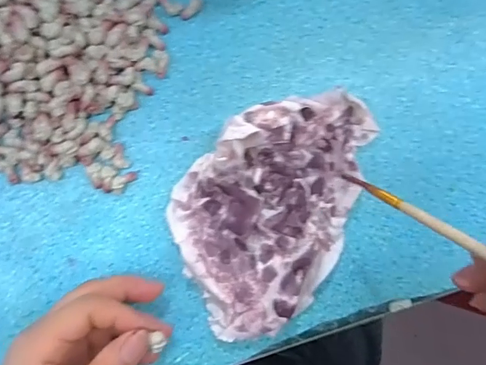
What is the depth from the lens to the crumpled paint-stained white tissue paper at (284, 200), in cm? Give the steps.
Edges: (362, 101), (211, 330)
Physical span across the view ≈ 18.8 cm
Span in pixels = √((362 - 211)² + (330 - 101)²) = 274 px
Focal length ≈ 410 px
Depth = focal length × physical span / span in pixels = 410 × 18.8 / 274 = 28.1 cm
